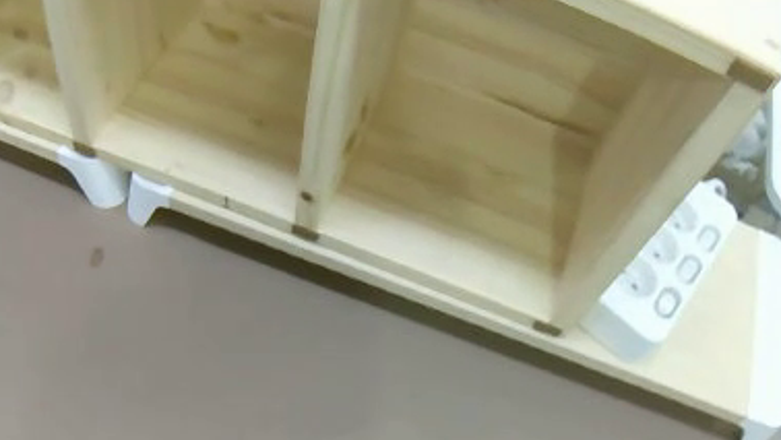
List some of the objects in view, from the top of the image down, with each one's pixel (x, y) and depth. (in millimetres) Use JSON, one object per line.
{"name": "wooden board", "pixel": [670, 133], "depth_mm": 403}
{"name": "white power strip", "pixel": [641, 308], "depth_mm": 543}

